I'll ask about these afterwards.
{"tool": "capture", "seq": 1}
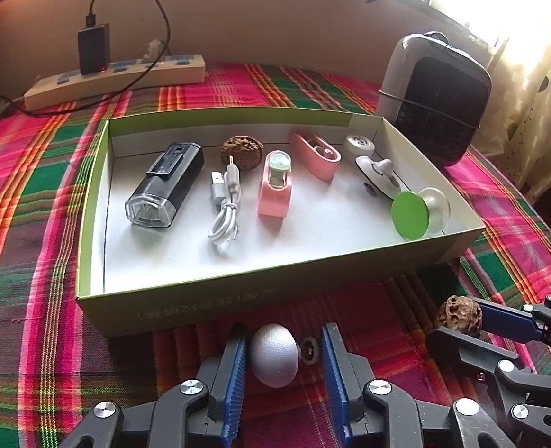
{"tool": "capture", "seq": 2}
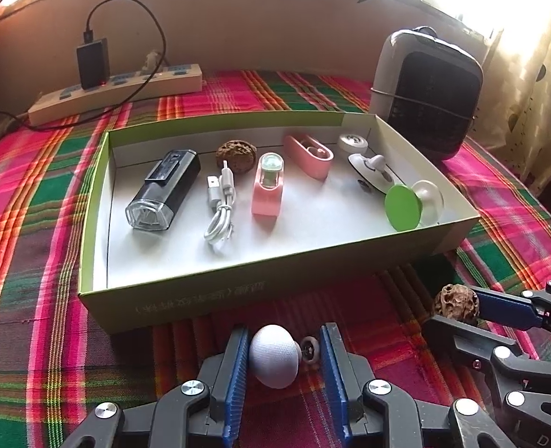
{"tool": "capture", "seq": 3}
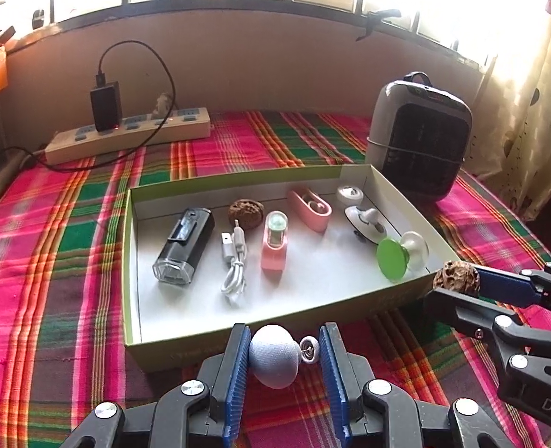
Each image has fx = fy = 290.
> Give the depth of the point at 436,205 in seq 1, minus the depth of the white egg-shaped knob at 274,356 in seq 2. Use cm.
9
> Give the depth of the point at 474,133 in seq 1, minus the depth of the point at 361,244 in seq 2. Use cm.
12
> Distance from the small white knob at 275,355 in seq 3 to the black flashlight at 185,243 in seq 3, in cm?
12
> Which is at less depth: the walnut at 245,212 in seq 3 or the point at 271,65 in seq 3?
walnut at 245,212 in seq 3
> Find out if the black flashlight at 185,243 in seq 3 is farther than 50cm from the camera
no
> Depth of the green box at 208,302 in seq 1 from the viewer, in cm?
11
